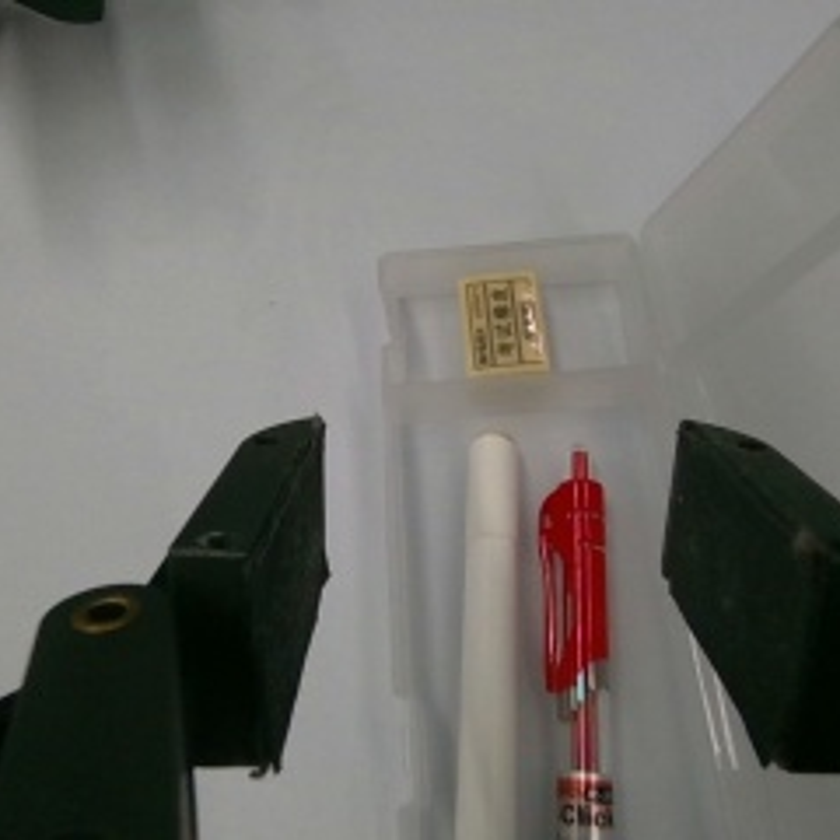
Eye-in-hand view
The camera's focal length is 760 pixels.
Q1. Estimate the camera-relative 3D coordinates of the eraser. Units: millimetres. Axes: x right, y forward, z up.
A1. (23, 208, 26)

